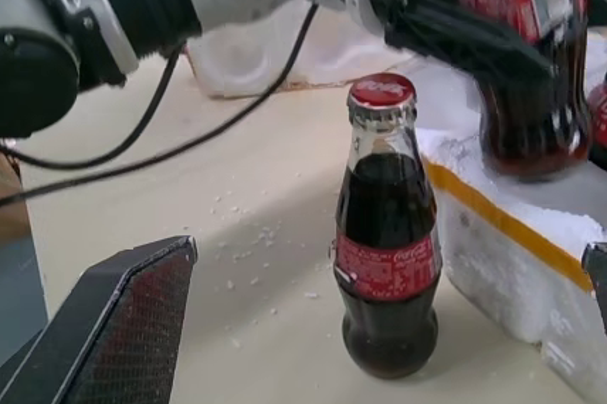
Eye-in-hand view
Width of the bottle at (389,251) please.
4.6 cm wide.

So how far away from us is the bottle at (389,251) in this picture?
26.1 cm.

